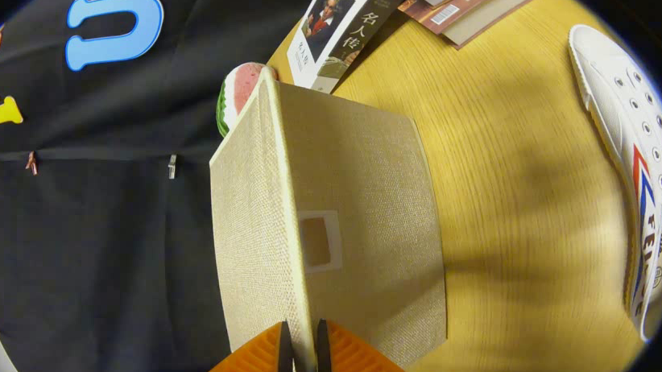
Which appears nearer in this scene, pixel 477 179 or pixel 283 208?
pixel 283 208

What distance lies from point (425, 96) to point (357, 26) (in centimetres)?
13.1

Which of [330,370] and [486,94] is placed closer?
[330,370]

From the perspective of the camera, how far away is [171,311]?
30.49 inches

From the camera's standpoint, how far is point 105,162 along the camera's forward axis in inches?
32.47

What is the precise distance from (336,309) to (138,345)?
109.2 centimetres

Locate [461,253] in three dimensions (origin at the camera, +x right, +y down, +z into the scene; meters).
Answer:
(0.134, 0.073, 0.236)

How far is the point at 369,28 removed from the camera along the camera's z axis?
0.909 ft

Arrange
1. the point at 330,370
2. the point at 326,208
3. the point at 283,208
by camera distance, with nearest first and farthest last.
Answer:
the point at 330,370 < the point at 283,208 < the point at 326,208

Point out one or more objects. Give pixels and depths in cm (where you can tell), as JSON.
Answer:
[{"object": "white canvas shoe", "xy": [630, 136]}, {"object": "wooden table", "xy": [510, 225], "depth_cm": 19.6}, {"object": "small square label window", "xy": [320, 241]}, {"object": "black booth cloth", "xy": [107, 241], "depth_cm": 74.2}]

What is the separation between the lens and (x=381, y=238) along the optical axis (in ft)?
0.623

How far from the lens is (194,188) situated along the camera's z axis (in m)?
0.998

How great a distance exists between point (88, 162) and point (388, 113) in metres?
1.203

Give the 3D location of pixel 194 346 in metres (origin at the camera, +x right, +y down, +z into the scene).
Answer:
(-0.535, 0.716, 0.754)

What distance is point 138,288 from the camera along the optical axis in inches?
29.27

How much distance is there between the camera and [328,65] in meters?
0.344

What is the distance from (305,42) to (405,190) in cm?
35.5

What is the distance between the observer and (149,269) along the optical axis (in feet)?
2.611
